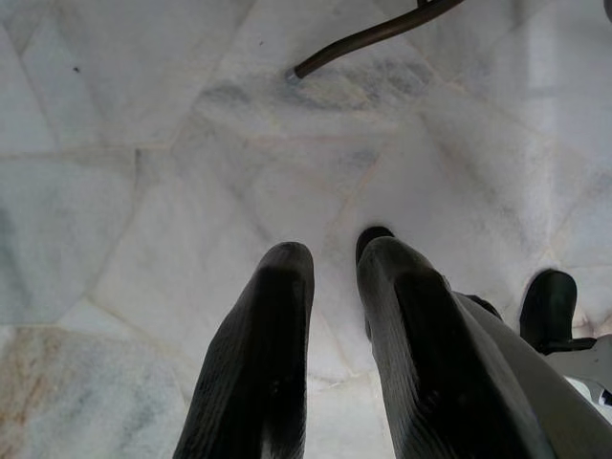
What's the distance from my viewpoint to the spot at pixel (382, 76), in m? Its depth is about 0.652 m.
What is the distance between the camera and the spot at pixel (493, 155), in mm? 638 mm or so.
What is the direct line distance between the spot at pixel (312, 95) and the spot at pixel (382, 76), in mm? Looks like 122 mm.
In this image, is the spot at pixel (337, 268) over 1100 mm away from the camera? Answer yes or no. no
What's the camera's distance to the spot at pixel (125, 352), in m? 0.698 m or so.
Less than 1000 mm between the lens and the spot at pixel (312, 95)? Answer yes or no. yes
